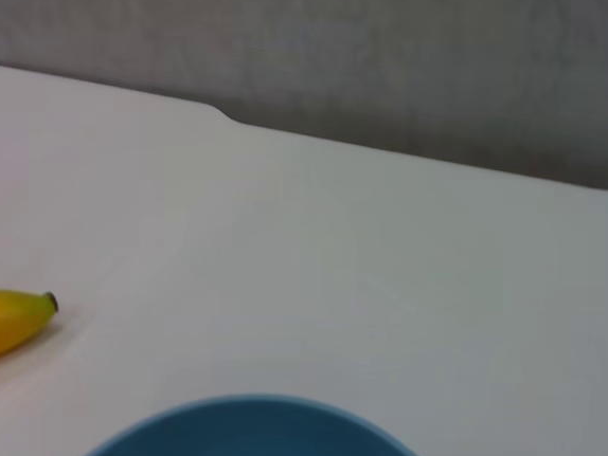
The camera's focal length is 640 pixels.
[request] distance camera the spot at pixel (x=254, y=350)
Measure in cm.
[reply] 35.4 cm
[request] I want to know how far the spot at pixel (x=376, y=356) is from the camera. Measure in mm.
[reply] 348 mm
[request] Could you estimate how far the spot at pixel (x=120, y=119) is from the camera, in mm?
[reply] 602 mm
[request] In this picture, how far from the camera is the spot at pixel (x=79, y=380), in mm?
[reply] 341 mm
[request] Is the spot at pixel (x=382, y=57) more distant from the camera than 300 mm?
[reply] yes
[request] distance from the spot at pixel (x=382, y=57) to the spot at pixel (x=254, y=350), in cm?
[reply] 29.2 cm
